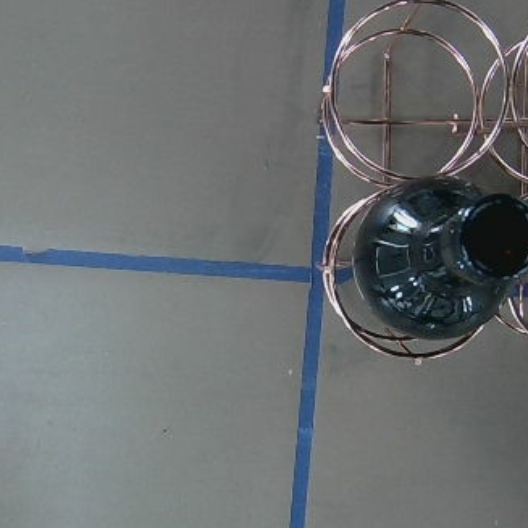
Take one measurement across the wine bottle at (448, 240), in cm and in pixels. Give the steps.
Actual span ≈ 6.8 cm
Endpoints: (420, 337), (466, 183)
Span in pixels = √((466 - 420)² + (337 - 183)²) = 161 px
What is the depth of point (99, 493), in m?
0.50
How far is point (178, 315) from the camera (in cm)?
48.5
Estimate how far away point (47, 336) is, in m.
0.49
